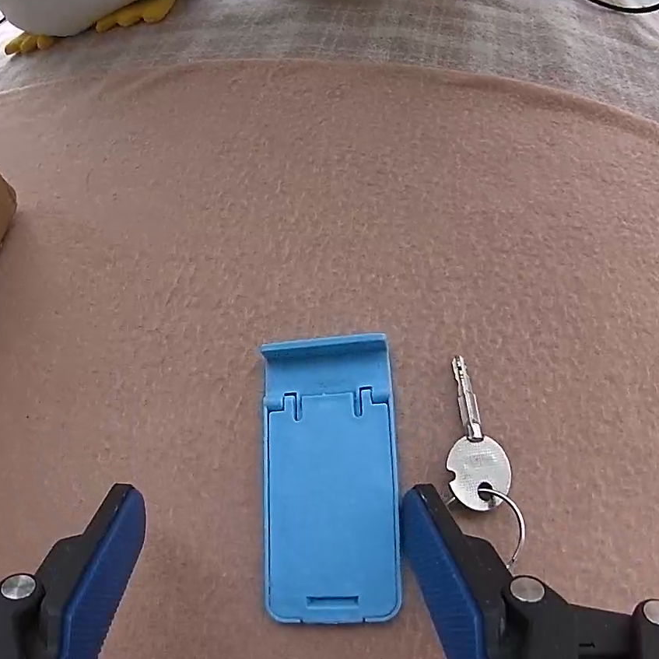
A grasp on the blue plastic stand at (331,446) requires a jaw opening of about 0.04 m.
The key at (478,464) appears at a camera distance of 0.12 m.
